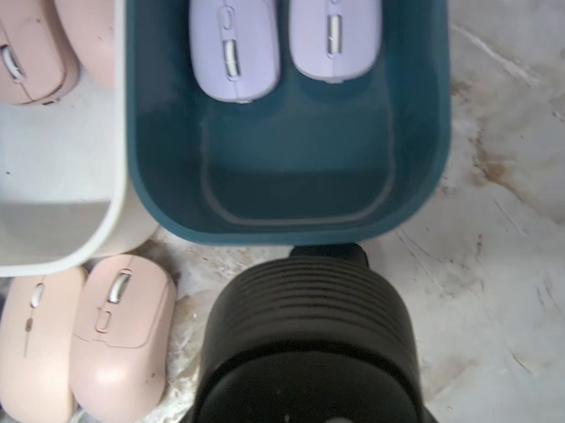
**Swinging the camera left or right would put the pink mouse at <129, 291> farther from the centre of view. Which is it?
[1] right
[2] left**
1

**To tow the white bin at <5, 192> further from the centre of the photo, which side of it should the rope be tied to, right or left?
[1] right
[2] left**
2

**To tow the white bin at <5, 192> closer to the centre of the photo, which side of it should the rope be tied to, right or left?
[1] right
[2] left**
1

